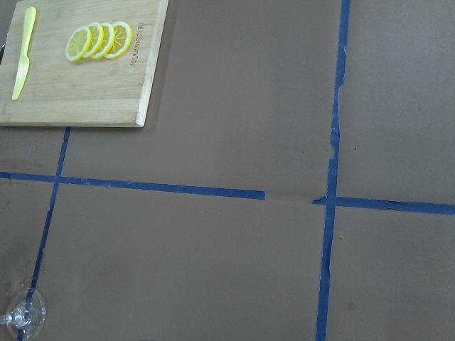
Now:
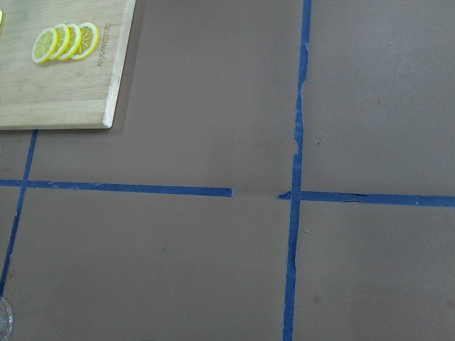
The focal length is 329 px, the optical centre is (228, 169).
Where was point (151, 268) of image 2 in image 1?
[182, 268]
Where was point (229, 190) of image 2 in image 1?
[263, 193]
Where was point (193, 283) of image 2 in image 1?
[224, 284]
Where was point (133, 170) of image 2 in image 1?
[165, 170]
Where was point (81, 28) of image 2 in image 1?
[114, 27]
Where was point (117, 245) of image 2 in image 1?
[149, 243]
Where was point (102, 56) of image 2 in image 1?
[136, 55]
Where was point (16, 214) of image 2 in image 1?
[49, 209]
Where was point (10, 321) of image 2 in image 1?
[43, 313]
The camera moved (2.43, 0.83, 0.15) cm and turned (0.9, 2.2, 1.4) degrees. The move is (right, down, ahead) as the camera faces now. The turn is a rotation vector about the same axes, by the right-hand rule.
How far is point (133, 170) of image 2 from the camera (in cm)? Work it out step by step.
Same point in image 1: (165, 170)
Lens distortion: small
Without the rotation = (165, 170) rotated by (-0.9, -2.2, -1.4) degrees = (152, 177)
Shift in x = 152 - 133 = 19 px
Pixels from centre = 152 - 228 = -76 px
Depth = (focal length * move right - pixels from centre * move ahead) / shift = (329 * 2.43 - (-76) * 0.15) / 19 = (799.47 - (-11.4)) / 19 = 810.87 / 19 = 42.7 cm
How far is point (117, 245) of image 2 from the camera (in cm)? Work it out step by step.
Same point in image 1: (149, 243)
Lens distortion: small
Without the rotation = (149, 243) rotated by (-0.9, -2.2, -1.4) degrees = (137, 251)
Shift in x = 137 - 117 = 20 px
Pixels from centre = 137 - 228 = -91 px
Depth = (focal length * move right - pixels from centre * move ahead) / shift = (329 * 2.43 - (-91) * 0.15) / 20 = (799.47 - (-13.65)) / 20 = 813.12 / 20 = 40.7 cm
